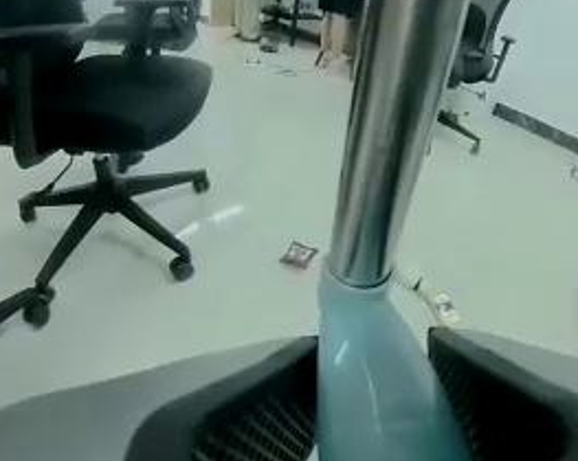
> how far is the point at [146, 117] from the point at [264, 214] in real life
0.621 meters
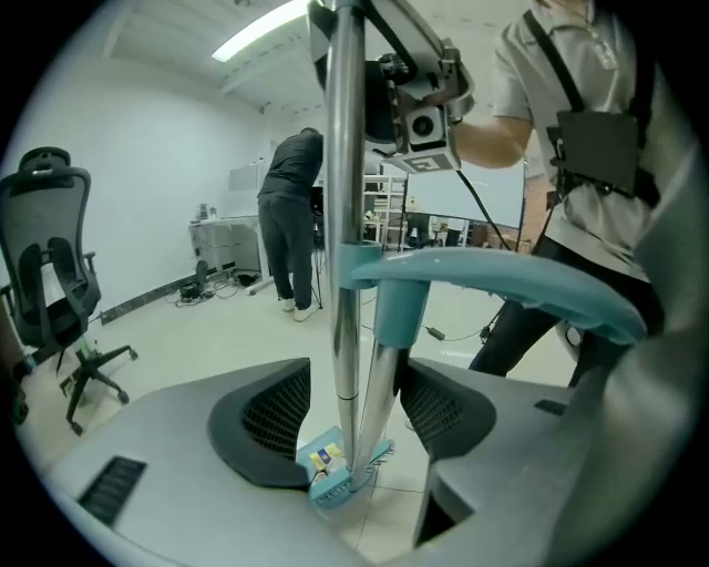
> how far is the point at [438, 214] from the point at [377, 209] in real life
2.831 meters
